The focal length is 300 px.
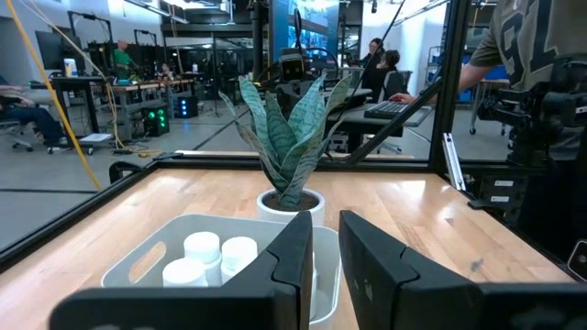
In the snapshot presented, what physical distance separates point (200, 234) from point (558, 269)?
1.497 ft

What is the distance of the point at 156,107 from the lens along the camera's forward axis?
14.104 ft

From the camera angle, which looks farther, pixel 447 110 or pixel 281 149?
pixel 447 110

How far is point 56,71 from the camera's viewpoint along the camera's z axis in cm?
374.7

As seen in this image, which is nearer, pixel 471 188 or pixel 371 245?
pixel 371 245

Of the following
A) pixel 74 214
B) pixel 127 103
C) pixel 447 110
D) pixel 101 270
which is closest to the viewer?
pixel 101 270

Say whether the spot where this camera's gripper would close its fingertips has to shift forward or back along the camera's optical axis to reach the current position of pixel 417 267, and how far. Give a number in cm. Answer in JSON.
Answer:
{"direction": "back", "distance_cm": 4.6}

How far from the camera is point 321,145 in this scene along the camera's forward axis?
37.3cm

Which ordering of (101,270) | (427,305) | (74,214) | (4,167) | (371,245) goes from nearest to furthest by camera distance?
(427,305) < (371,245) < (101,270) < (74,214) < (4,167)

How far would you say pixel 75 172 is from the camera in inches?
122.10

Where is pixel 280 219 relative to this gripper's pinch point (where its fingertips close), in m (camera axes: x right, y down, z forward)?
(-0.030, 0.045, 0.261)

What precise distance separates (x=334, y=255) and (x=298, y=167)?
0.12 meters

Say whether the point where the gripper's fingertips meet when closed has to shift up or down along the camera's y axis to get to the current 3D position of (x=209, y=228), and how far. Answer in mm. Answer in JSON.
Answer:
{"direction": "down", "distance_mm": 51}

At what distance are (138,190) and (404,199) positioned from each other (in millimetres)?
555

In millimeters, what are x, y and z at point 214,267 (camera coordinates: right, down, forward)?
(-84, 102, 305)

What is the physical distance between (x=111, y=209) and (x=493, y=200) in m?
0.89

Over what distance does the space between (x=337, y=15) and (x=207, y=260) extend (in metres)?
1.83

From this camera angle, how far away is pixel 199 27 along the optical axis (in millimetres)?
4695

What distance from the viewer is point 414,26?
3989 mm

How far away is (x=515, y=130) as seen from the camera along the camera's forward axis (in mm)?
768

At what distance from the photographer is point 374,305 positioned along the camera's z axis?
0.07m

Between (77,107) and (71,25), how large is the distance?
1086mm

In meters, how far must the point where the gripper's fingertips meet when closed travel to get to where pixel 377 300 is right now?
0.04

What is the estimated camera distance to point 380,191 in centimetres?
64.0

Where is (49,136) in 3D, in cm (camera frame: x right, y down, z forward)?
(-324.8, -42.3, 386.3)

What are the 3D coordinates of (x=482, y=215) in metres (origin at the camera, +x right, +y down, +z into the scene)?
(0.338, 0.086, 0.532)

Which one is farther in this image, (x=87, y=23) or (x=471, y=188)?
(x=87, y=23)
